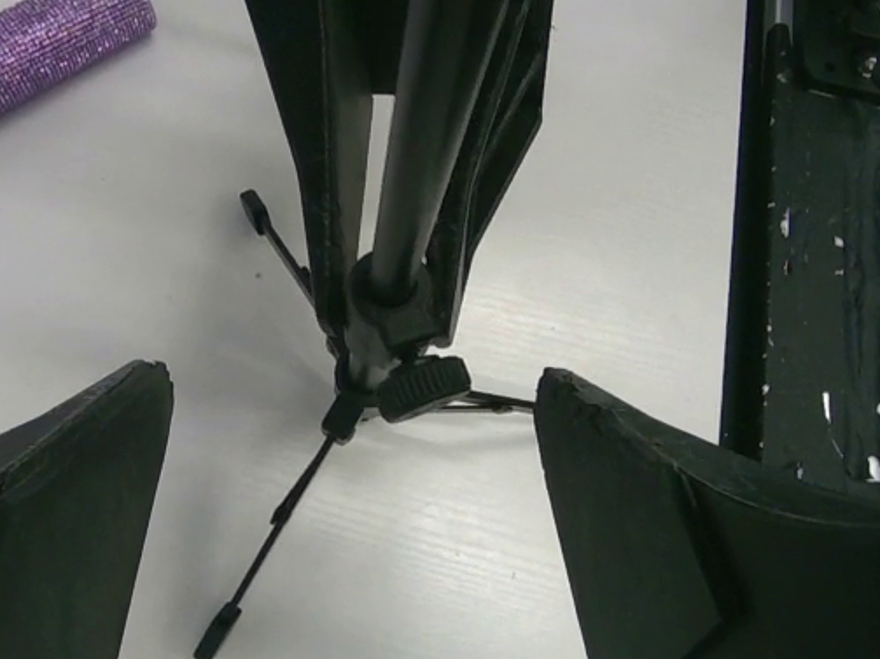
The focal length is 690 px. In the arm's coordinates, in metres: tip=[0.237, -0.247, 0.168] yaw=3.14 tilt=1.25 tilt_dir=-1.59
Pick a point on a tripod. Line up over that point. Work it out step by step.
Tripod: at (453, 14)
Spot straight below the gripper: (339, 471)
Offset right in the picture ≈ 0.010 m
Offset up in the picture ≈ 0.025 m
Picture right, in the arm's axes = (cos(yaw), sin(yaw)) = (cos(3.14), sin(3.14)) = (-1.000, 0.002)
Picture up, in the arm's axes = (-sin(yaw), cos(yaw)) = (-0.002, -1.000)
Move = offset right × picture right + offset up × picture up = 0.010 × (-1.000, 0.002) + 0.025 × (-0.002, -1.000) = (-0.010, -0.025) m
Goal = tip + move = (0.237, -0.247) + (-0.010, -0.025) = (0.227, -0.272) m
Length of the move = √((-0.010)² + (-0.025)²) = 0.027 m
Already lined up (within 0.02 m)? 0.027 ≥ 0.02, so no
